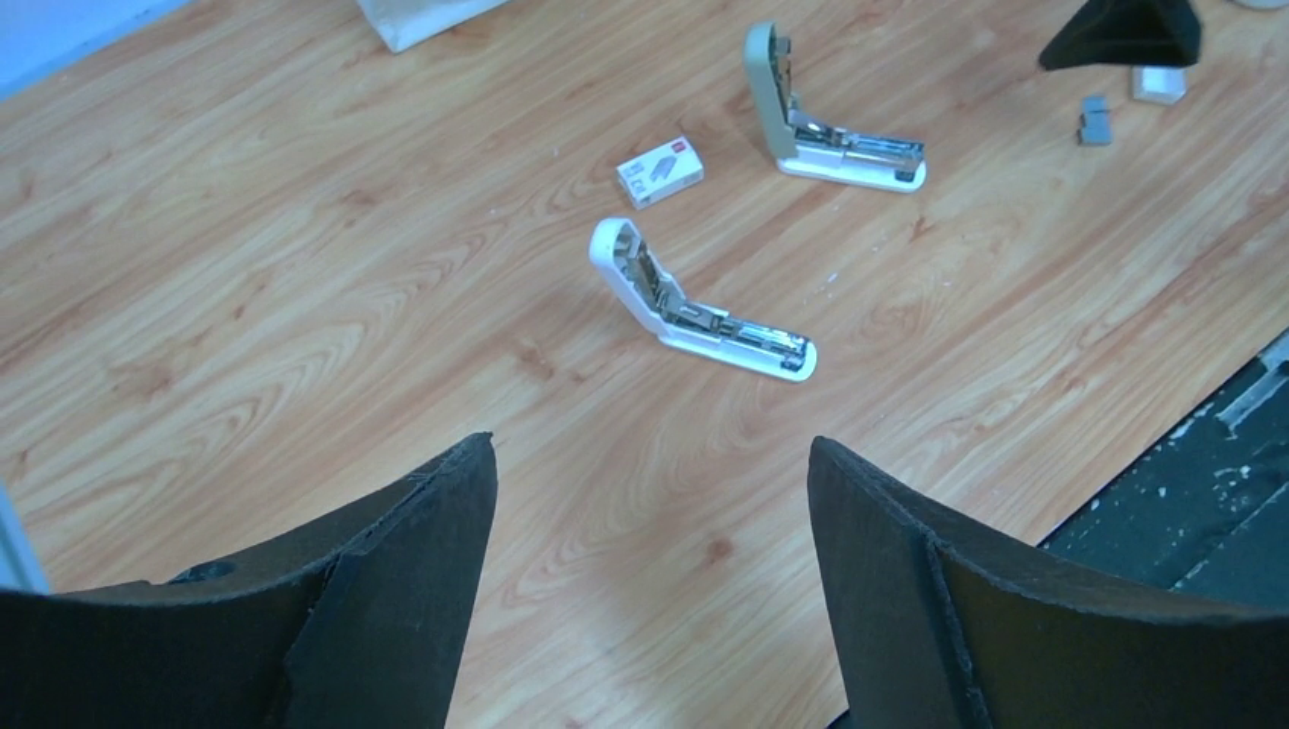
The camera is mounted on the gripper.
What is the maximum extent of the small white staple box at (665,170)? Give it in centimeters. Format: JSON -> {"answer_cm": 5.6}
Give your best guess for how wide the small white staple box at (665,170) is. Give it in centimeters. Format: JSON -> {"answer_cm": 3.5}
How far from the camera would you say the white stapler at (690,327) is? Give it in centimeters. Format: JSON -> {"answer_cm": 41.6}
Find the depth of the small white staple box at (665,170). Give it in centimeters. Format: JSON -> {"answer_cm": 45.8}
